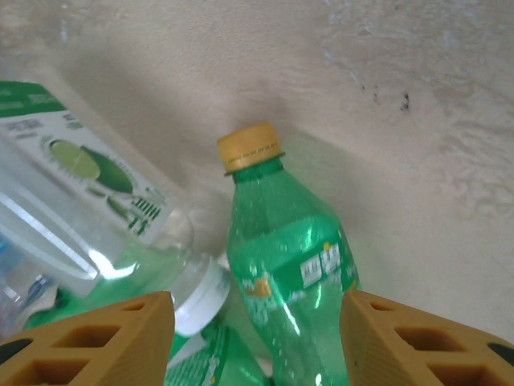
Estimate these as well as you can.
lateral and vertical end effector move to the white cap at (198, 310): left by 3 centimeters, then down by 5 centimeters
